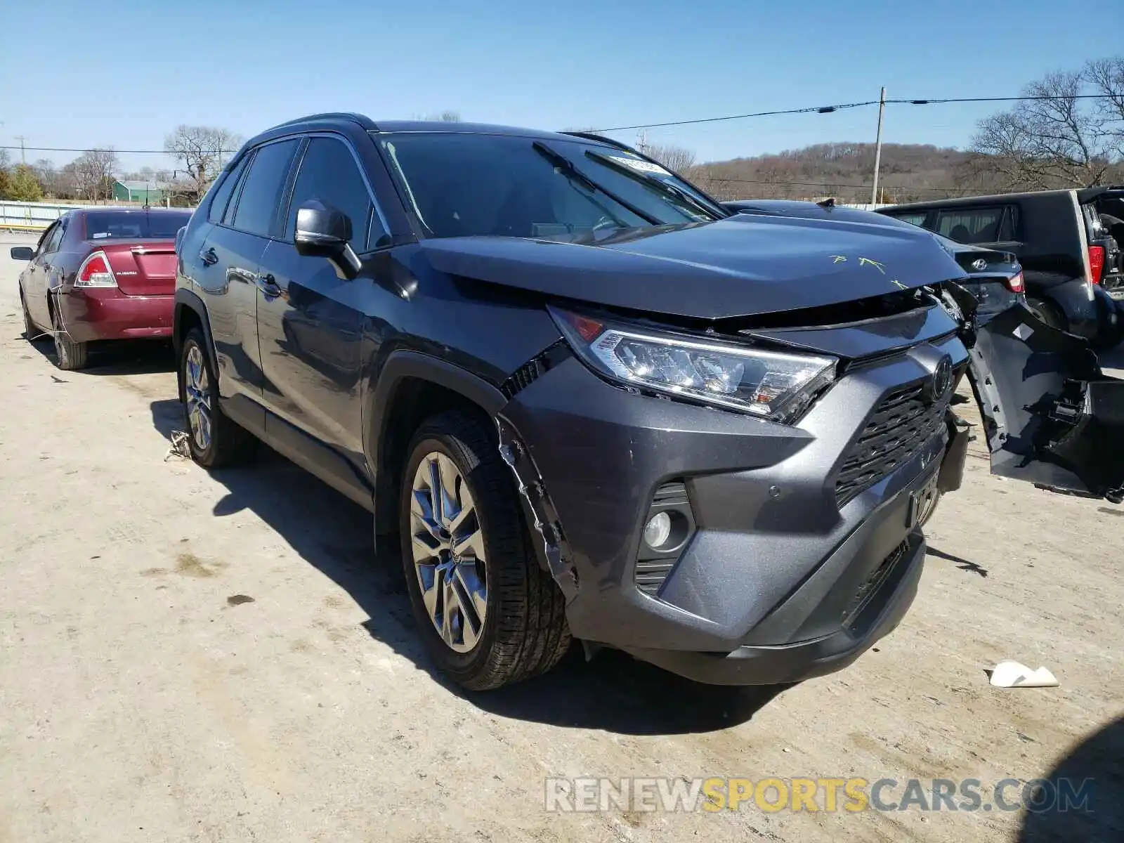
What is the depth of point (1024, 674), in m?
3.039
